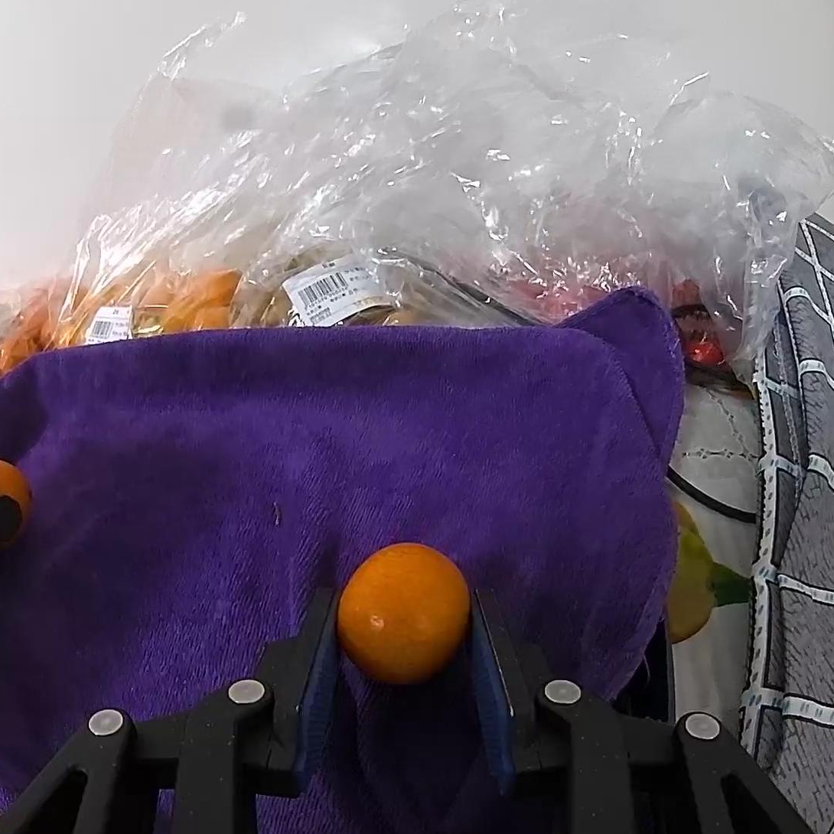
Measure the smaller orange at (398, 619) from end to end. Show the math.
Real size: about 3.4 cm
Opposite edges: (354, 663), (454, 564)
Size in the image = sqrt((454 - 354)^2 + (663 - 564)^2) = 141 px
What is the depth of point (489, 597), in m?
0.111
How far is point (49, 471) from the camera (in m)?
0.199
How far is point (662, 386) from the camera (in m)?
0.159
